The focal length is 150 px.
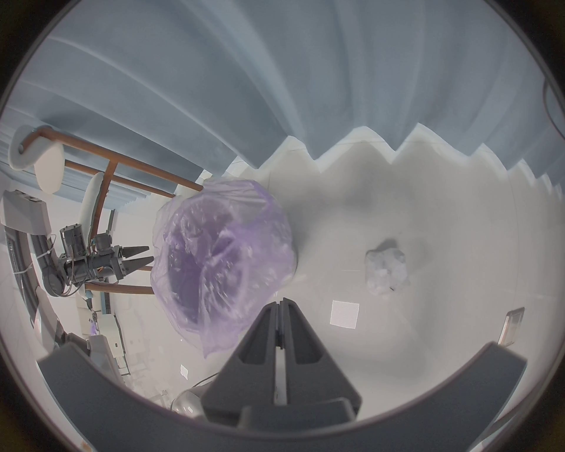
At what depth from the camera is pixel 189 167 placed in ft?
1.861

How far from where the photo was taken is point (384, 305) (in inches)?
10.88

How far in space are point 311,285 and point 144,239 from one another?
3.917 ft

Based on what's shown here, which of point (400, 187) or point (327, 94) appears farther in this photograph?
point (400, 187)

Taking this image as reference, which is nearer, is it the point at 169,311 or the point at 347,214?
the point at 169,311

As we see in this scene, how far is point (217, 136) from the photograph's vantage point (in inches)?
12.39

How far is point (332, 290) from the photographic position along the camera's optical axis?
0.343 m

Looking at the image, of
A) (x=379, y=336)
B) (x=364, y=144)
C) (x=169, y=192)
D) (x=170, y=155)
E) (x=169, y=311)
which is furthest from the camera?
(x=169, y=192)

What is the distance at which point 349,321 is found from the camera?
304mm

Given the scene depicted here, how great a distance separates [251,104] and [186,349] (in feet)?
3.338

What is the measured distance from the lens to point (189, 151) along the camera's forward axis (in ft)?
1.310

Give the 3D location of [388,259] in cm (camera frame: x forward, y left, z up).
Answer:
(25.5, -21.0, -6.6)

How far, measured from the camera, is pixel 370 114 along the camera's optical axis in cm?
28.1

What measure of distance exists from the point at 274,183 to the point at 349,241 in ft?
0.929

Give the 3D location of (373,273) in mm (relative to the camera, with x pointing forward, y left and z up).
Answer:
(285, -195, -99)

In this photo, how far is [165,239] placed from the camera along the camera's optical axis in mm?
255

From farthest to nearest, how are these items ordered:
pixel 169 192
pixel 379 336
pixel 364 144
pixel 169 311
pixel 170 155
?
pixel 169 192 > pixel 170 155 > pixel 364 144 > pixel 379 336 > pixel 169 311

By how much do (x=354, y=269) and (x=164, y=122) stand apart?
0.610 meters

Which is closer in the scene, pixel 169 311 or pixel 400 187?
pixel 169 311

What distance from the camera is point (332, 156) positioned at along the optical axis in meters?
0.405

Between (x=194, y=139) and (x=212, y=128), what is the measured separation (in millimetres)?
145

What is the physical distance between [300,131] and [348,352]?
515 mm

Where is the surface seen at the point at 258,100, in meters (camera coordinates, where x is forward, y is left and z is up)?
(0.294, 0.054, 0.296)
